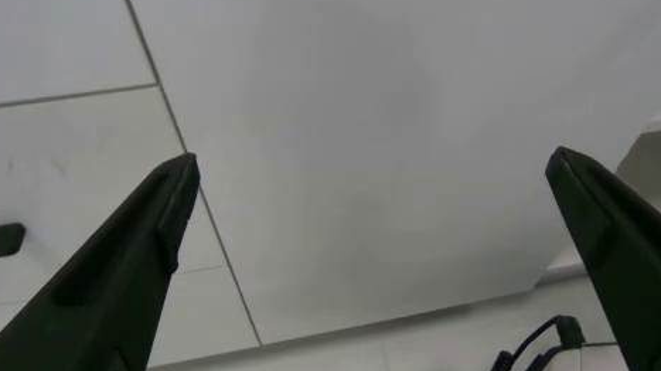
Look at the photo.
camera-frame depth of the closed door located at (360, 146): 0.35 metres
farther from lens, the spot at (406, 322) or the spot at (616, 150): The spot at (406, 322)
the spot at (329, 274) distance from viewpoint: 0.49 metres
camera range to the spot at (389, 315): 0.60 metres
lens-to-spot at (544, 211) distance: 0.48 metres
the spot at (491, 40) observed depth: 0.30 metres
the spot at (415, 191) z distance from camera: 0.41 metres
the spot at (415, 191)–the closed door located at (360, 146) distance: 0.08 metres
